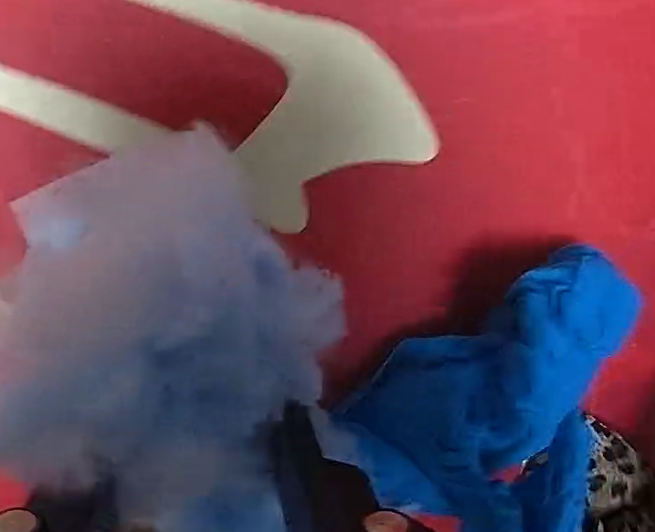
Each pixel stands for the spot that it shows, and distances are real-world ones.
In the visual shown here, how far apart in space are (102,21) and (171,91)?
0.018 m

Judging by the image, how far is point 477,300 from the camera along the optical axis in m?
0.120

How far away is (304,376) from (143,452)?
0.113 ft

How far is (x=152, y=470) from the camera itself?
0.302 feet

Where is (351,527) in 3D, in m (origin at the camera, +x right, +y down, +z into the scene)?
(0.005, 0.039, 0.079)

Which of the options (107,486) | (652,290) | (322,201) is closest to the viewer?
(107,486)

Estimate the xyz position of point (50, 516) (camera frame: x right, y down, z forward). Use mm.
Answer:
(-41, 40, 74)

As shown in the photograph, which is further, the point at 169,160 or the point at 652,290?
the point at 652,290

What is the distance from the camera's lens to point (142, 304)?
0.293 ft

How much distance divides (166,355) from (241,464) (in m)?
0.028

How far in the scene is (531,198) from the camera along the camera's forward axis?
0.115m

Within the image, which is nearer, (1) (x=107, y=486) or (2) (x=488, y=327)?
(1) (x=107, y=486)

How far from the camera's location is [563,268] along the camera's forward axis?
0.366ft

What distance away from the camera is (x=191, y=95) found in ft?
0.312

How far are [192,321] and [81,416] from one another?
0.025 meters

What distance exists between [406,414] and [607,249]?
6.2cm

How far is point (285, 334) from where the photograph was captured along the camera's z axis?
0.105 meters

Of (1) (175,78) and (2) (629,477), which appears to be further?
(2) (629,477)

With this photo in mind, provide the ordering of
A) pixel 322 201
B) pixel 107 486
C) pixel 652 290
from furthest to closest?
pixel 652 290, pixel 322 201, pixel 107 486

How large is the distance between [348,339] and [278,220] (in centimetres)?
2.9

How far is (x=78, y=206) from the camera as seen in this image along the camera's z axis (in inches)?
3.56

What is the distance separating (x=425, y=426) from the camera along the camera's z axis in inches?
4.55

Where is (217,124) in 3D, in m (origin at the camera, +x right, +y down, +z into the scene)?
(-0.019, -0.025, 0.098)
